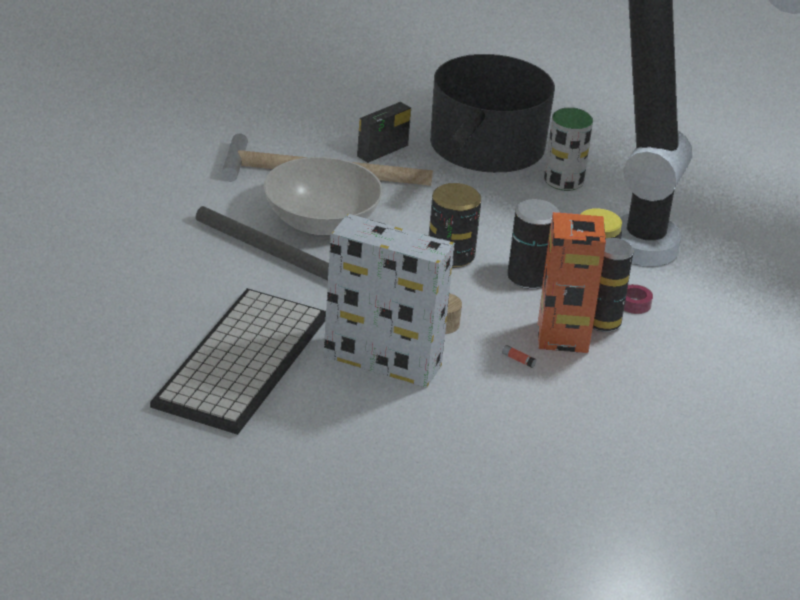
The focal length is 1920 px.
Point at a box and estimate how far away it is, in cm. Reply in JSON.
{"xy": [571, 282], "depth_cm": 267.4}
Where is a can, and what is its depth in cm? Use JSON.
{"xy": [613, 285], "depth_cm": 273.7}
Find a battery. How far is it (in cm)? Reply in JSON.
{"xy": [519, 356], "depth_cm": 270.4}
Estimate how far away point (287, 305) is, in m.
2.76
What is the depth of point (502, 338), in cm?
275.7
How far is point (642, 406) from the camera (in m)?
2.65
